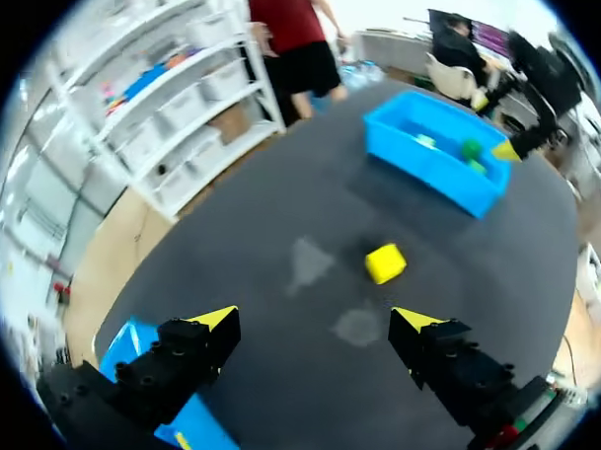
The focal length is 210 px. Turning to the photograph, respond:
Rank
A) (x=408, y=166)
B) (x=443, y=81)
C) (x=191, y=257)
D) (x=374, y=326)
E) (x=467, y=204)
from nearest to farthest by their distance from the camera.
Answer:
(x=374, y=326), (x=467, y=204), (x=408, y=166), (x=191, y=257), (x=443, y=81)

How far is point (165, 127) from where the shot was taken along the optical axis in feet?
3.572

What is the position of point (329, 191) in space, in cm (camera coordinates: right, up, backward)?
(4.3, 5.0, -30.9)

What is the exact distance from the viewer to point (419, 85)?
1.486 metres

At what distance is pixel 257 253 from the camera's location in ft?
0.928

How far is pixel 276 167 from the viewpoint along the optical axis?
1.205 feet

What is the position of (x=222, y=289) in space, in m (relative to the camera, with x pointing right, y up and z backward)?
(-0.110, -0.088, -0.265)

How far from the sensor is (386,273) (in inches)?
7.80

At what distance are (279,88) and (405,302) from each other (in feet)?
5.585

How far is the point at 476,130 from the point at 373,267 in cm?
32.4

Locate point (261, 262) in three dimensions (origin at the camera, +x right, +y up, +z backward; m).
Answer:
(-0.053, -0.051, -0.273)

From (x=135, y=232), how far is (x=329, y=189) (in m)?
2.134

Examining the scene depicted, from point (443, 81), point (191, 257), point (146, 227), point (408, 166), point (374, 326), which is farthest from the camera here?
point (146, 227)

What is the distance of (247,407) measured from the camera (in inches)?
6.85

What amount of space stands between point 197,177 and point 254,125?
64.1 cm

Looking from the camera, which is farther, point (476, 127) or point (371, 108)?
point (371, 108)

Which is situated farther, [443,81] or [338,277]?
[443,81]

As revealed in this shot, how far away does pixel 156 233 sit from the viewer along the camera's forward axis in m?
1.490

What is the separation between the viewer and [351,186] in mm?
306

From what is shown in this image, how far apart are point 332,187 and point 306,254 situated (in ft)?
0.377

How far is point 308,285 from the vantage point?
242 millimetres

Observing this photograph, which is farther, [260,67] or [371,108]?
[260,67]

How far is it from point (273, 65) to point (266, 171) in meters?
1.369
